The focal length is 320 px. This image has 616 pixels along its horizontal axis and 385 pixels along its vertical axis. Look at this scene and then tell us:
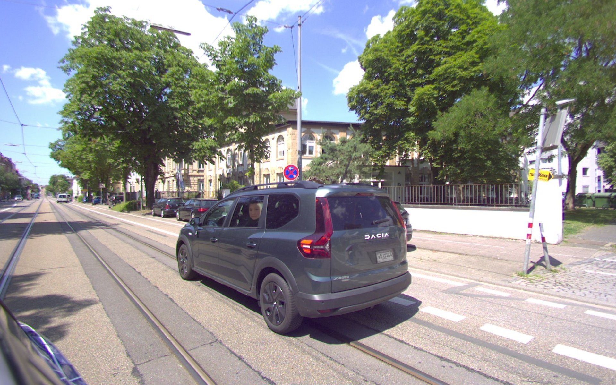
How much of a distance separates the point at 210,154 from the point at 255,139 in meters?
11.9

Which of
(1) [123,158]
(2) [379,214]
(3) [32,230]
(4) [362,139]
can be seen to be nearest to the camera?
(2) [379,214]

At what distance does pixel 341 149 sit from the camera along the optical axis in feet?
78.0

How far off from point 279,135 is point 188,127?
8249 millimetres

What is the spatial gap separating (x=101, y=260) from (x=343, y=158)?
17.7 metres

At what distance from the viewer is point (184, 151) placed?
26.8 meters

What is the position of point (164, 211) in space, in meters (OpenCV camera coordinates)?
(-9.99, 1.43, 22.96)

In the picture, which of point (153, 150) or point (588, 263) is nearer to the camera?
point (588, 263)

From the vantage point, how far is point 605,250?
26.9ft

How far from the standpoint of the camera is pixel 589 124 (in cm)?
5353

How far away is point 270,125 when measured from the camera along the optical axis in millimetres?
13909

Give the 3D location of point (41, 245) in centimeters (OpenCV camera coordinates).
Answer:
(-812, 162, 991)

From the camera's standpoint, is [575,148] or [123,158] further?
[123,158]

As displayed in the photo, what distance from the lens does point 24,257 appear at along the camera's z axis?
7.84 metres

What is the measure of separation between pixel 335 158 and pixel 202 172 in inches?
1403

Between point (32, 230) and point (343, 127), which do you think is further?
point (343, 127)

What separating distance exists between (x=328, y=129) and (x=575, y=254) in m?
23.5

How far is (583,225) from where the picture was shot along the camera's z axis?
12.8m

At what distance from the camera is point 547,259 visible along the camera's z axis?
23.8 feet

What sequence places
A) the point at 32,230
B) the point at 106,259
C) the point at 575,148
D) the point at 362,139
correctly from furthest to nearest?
the point at 362,139
the point at 575,148
the point at 32,230
the point at 106,259

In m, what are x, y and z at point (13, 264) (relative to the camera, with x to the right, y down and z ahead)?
(-6.41, 1.57, 7.09)

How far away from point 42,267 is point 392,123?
24.0 meters

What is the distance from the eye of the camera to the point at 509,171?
57.0 feet
